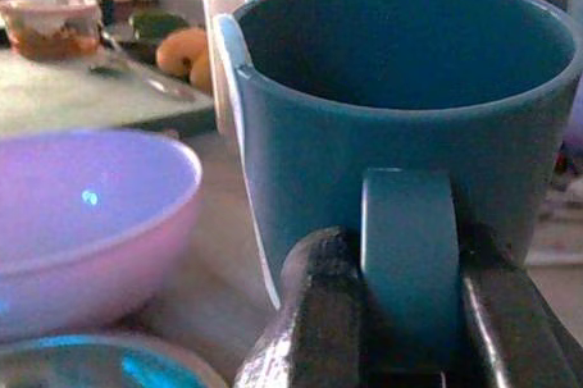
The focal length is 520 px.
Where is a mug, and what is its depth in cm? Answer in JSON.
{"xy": [395, 80], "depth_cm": 15.5}
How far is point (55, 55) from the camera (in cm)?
61.7
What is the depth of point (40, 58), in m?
0.619
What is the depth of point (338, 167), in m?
0.088
